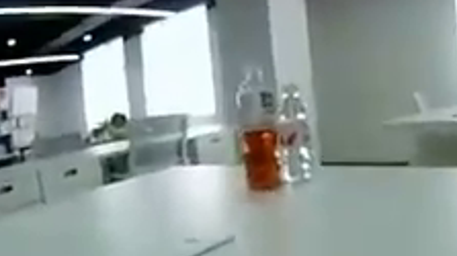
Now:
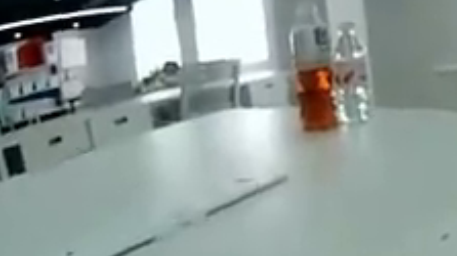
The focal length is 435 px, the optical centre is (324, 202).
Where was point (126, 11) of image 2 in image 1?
[77, 60]
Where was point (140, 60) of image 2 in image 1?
[89, 110]
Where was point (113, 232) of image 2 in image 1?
out of view
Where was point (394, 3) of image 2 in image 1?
[339, 57]
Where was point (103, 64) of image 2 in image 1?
[53, 113]
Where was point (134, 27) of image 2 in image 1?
[84, 77]
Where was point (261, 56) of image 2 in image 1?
[208, 110]
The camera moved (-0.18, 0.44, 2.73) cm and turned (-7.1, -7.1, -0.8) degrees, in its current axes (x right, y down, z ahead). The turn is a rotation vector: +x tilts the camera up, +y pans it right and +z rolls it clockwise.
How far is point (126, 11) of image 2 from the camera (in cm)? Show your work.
Match in image 1: (77, 60)
Lens distortion: too large to triangulate
Estimated depth: about 584.5 cm
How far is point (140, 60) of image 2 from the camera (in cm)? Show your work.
Match in image 1: (89, 110)
Lens distortion: too large to triangulate
Estimated depth: about 595.5 cm
